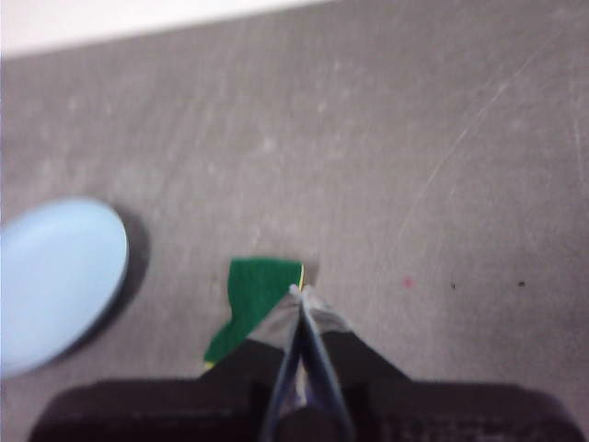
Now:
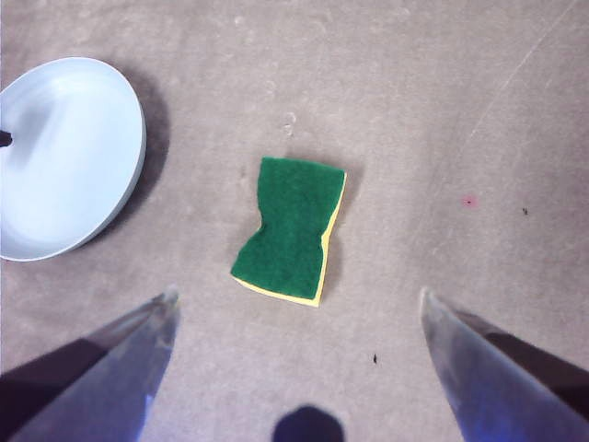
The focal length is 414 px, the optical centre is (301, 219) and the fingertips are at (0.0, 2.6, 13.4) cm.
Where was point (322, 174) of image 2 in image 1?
[283, 266]
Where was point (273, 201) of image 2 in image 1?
[242, 294]
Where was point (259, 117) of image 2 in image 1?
[228, 235]
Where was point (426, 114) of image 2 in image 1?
[364, 221]
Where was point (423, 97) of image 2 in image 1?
[360, 209]
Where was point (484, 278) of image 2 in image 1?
[429, 345]
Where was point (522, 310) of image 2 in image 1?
[466, 368]
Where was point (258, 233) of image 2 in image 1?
[228, 324]
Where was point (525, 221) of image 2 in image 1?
[454, 294]
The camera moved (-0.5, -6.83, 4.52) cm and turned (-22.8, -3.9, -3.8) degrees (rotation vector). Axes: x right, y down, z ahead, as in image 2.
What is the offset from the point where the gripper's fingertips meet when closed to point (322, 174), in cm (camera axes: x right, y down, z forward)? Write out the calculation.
Match in image 1: (283, 266)
Lens distortion: small
Corrected for the turn = (283, 266) rotated by (22.8, 3.9, 3.8) degrees = (314, 97)
Parallax in y = 97 - 174 = -77 px
Pixels from centre = 97 - 219 = -122 px
Depth = (focal length * move down - pixels from centre * move ahead) / parallax = (414 * (-6.83) - (-122) * 4.52) / (-77) = (-2827.62 - (-551.44)) / (-77) = -2276.18 / (-77) = 29.6 cm
Right of the camera = (x - centre x) * depth / focal length = (322 - 301) * 29.6 / 414 = 1.5 cm
Down from the camera = (y - centre y) * depth / focal length = (174 - 219) * 29.6 / 414 = -3.2 cm
From the fingertips = (right, down, depth) - fingertips = (1.5, -3.2, 29.6) - (0.0, 2.6, 13.4) = (1.5, -5.8, 16.2) cm
Would closing now pinch that exact spot? no
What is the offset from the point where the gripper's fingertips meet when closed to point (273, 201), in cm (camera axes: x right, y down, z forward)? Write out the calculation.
Match in image 1: (242, 294)
Lens distortion: small
Corrected for the turn = (242, 294) rotated by (22.8, 3.9, 3.8) degrees = (271, 124)
Parallax in y = 124 - 201 = -77 px
Pixels from centre = 124 - 219 = -95 px
Depth = (focal length * move down - pixels from centre * move ahead) / parallax = (414 * (-6.83) - (-95) * 4.52) / (-77) = (-2827.62 - (-429.4)) / (-77) = -2398.22 / (-77) = 31.1 cm
Right of the camera = (x - centre x) * depth / focal length = (273 - 301) * 31.1 / 414 = -2.1 cm
Down from the camera = (y - centre y) * depth / focal length = (201 - 219) * 31.1 / 414 = -1.4 cm
From the fingertips = (right, down, depth) - fingertips = (-2.1, -1.4, 31.1) - (0.0, 2.6, 13.4) = (-2.1, -4.0, 17.7) cm
Would closing now pinch that exact spot? no
